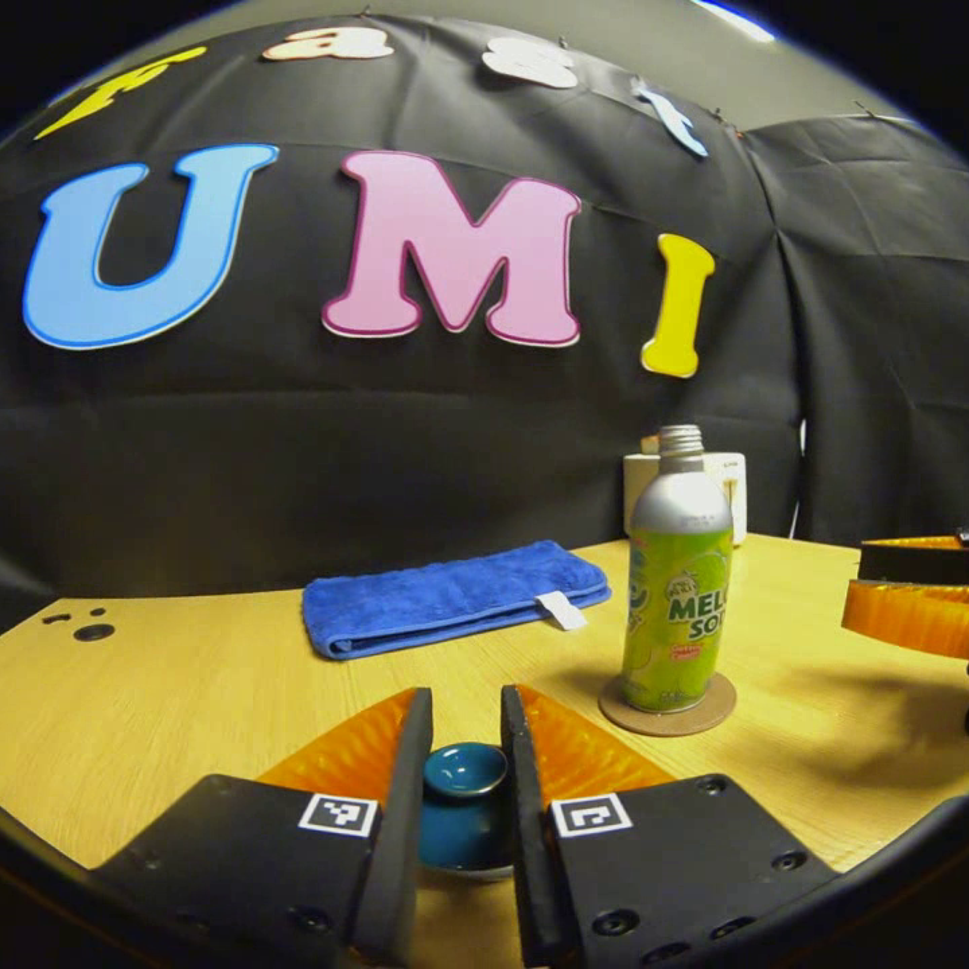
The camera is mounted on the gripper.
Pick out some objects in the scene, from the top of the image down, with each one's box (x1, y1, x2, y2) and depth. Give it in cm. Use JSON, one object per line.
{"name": "pink letter", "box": [323, 151, 580, 347], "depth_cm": 42.9}
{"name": "yellow letter", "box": [641, 234, 715, 378], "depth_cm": 66.3}
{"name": "green bottle", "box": [622, 425, 732, 712], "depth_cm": 19.9}
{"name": "white box", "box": [623, 452, 747, 545], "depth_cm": 56.4}
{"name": "blue towel", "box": [301, 541, 611, 659], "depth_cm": 39.7}
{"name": "brown round coaster", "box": [599, 673, 738, 736], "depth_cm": 21.6}

